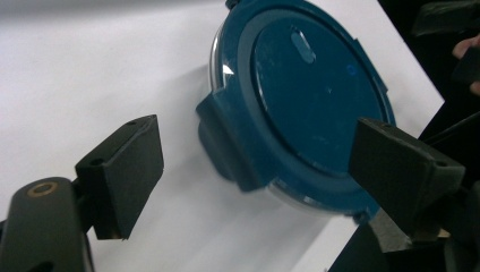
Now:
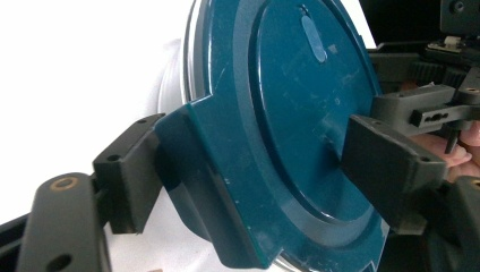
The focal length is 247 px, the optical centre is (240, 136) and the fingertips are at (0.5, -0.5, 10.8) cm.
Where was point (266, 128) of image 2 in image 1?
[263, 107]
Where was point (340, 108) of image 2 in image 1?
[334, 94]
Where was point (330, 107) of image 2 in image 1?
[323, 93]
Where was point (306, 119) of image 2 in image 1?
[300, 101]
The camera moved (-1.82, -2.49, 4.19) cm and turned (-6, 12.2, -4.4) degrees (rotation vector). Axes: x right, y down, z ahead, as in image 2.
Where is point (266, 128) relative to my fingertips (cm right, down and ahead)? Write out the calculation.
In image 1: (263, 107)
Lens distortion: small
Without the rotation = (263, 107) rotated by (6, -12.2, 4.4) degrees = (213, 80)
Parallax in x = 213 - 266 = -53 px
Pixels from centre = 213 - 240 = -27 px
Depth = (focal length · move right - pixels from centre · move ahead) / parallax = (247 · (-1.82) - (-27) · 4.19) / (-53) = (-449.54 - (-113.13)) / (-53) = -336.41 / (-53) = 6.3 cm
Right of the camera = (x - centre x) · depth / focal length = (266 - 240) · 6.3 / 247 = 0.7 cm
Down from the camera = (y - centre y) · depth / focal length = (128 - 136) · 6.3 / 247 = -0.2 cm
Offset = (right, down, depth) - fingertips = (0.7, -0.2, 6.3) - (0.5, -0.5, 10.8) = (0.2, 0.3, -4.5) cm
Would the fingertips close on that exact spot? maybe
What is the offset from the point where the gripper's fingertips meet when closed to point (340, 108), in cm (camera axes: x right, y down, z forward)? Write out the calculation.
In image 1: (334, 94)
Lens distortion: small
Without the rotation = (334, 94) rotated by (6, -12.2, 4.4) degrees = (283, 75)
Parallax in x = 283 - 340 = -57 px
Pixels from centre = 283 - 240 = 43 px
Depth = (focal length · move right - pixels from centre · move ahead) / parallax = (247 · (-1.82) - 43 · 4.19) / (-57) = (-449.54 - 180.17) / (-57) = -629.71 / (-57) = 11.0 cm
Right of the camera = (x - centre x) · depth / focal length = (340 - 240) · 11.0 / 247 = 4.5 cm
Down from the camera = (y - centre y) · depth / focal length = (108 - 136) · 11.0 / 247 = -1.2 cm
Offset = (right, down, depth) - fingertips = (4.5, -1.2, 11.0) - (0.5, -0.5, 10.8) = (4.0, -0.7, 0.2) cm
Would the fingertips close on that exact spot? maybe
